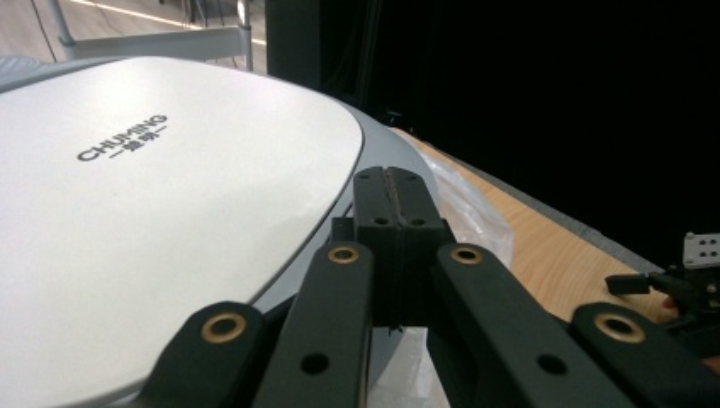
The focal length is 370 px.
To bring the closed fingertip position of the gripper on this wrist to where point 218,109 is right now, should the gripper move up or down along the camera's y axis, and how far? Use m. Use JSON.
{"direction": "up", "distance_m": 0.037}

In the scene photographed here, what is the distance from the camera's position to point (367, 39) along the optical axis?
59.43 inches

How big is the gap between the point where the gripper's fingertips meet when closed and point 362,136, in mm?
63

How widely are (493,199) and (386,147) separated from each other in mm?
451

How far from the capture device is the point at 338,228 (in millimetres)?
96

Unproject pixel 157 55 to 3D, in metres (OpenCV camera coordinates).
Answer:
(-0.893, -0.655, 1.609)

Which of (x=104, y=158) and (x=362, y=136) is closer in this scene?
(x=104, y=158)

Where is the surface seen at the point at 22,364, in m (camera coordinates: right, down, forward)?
(-0.068, 0.033, 0.074)

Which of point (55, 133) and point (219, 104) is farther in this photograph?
point (219, 104)

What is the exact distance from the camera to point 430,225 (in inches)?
3.36

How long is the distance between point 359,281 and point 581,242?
1.823 ft

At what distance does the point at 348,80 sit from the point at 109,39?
39.03 inches

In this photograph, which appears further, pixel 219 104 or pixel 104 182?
pixel 219 104

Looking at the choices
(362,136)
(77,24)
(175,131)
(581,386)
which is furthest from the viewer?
(77,24)

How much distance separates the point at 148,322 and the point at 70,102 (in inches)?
4.63

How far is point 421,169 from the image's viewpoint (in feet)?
0.532

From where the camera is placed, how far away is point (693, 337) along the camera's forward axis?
1.105 ft

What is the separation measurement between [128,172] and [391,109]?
169.0 centimetres

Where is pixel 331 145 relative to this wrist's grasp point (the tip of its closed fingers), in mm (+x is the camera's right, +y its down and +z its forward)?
(-16, -20, 47)

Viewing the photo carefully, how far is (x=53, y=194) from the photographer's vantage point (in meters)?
0.109

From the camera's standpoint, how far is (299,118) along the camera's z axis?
168 mm

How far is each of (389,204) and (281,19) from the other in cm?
194.7

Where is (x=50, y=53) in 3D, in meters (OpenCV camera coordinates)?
(-1.820, -0.884, 2.148)

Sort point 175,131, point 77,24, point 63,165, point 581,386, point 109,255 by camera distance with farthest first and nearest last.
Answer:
1. point 77,24
2. point 175,131
3. point 63,165
4. point 109,255
5. point 581,386

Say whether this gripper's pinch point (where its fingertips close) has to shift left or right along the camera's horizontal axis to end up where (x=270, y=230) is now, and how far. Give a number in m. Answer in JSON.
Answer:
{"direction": "left", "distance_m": 0.032}

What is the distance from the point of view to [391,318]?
0.290ft

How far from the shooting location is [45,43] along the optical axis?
2.241m
